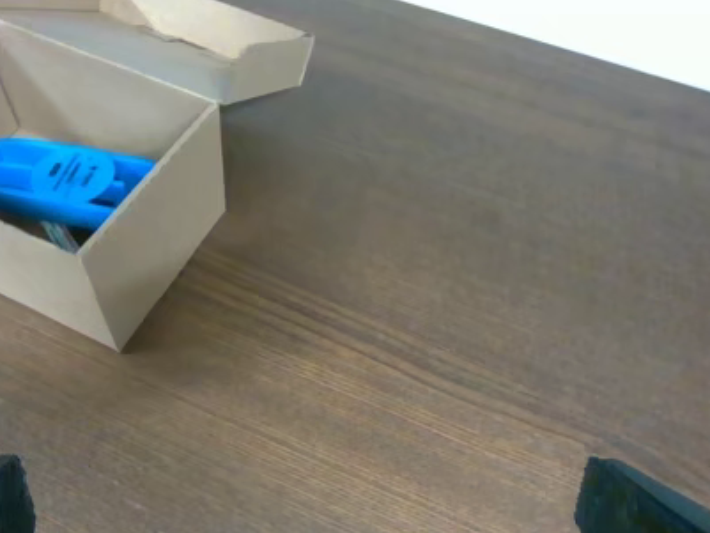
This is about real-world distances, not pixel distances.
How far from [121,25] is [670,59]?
522 millimetres

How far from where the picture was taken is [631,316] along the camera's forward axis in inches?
16.67

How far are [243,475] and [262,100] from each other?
325 mm

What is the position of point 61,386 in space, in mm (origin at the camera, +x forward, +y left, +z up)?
(332, 178, -73)

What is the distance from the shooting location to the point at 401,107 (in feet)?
1.72

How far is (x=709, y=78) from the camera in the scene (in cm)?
59.8

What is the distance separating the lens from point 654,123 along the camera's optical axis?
0.56 m

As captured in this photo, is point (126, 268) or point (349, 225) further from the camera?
point (349, 225)

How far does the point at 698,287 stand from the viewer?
448 mm

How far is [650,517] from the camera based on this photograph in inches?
3.12

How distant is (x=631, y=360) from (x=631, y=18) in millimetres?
361

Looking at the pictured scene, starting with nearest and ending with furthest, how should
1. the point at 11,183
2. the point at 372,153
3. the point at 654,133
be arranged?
1. the point at 11,183
2. the point at 372,153
3. the point at 654,133

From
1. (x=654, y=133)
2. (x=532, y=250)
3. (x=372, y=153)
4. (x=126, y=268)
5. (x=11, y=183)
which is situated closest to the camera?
(x=126, y=268)

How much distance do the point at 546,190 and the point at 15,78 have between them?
0.42m

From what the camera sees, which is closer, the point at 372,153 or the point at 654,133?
the point at 372,153

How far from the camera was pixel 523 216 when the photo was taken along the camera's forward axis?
46.5 cm

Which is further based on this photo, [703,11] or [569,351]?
[703,11]

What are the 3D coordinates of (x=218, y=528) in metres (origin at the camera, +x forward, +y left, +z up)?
(0.302, 0.074, -0.141)

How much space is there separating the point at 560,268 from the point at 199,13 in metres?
0.35

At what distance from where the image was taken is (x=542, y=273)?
17.12 inches

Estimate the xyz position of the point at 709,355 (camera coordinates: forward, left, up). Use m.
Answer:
(0.413, -0.244, -0.061)

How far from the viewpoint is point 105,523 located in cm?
29.4

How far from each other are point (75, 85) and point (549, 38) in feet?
1.54
